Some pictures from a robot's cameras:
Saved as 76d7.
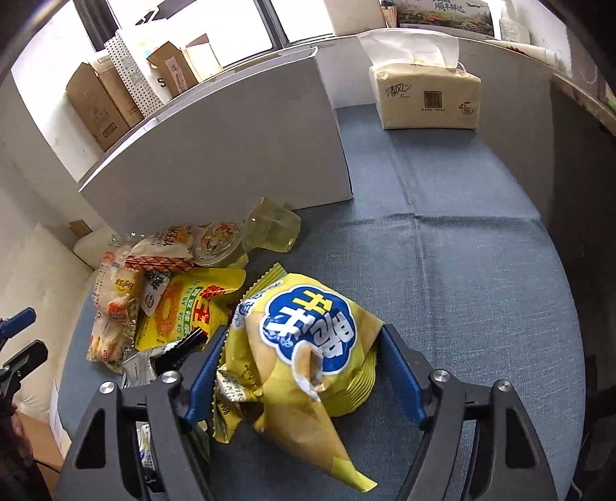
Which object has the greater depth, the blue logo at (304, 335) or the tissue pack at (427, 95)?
The tissue pack.
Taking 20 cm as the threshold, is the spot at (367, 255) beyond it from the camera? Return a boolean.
False
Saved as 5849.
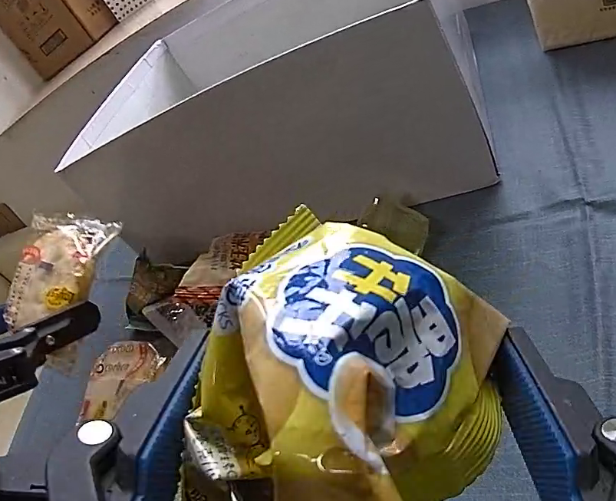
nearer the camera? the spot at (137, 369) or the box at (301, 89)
The box at (301, 89).
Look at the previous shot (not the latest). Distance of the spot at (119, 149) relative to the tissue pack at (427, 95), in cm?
40.5 cm.
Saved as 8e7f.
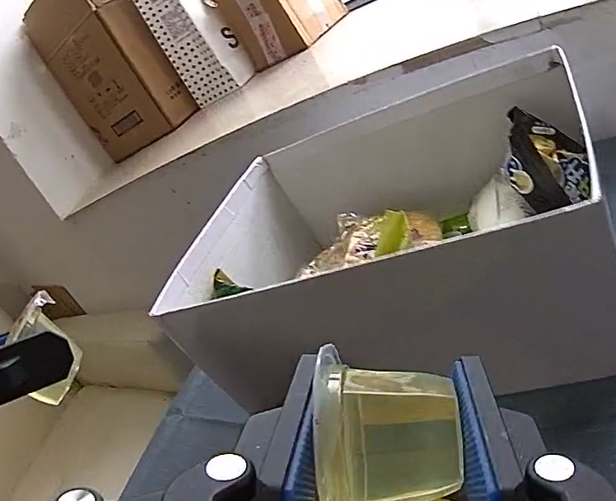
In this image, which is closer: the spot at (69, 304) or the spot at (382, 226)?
The spot at (382, 226).
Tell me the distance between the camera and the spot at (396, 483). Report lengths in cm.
10.3 cm.
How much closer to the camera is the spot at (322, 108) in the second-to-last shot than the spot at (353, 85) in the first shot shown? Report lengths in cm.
6.6 cm.
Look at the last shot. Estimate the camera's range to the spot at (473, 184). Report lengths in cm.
40.5 cm.
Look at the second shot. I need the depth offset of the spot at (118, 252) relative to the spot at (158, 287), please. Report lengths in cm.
12.7 cm.
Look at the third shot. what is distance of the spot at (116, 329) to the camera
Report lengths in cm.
102.6 cm.
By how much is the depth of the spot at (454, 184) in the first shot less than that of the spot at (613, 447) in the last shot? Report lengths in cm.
3.9 cm.
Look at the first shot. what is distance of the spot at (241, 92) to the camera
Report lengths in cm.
11.7 cm.
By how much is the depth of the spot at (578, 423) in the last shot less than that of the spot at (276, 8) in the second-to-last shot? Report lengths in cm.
15.9 cm.
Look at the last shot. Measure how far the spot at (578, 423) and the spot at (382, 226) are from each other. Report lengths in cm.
21.7 cm.
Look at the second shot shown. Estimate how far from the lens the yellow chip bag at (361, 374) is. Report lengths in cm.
7.7 cm.
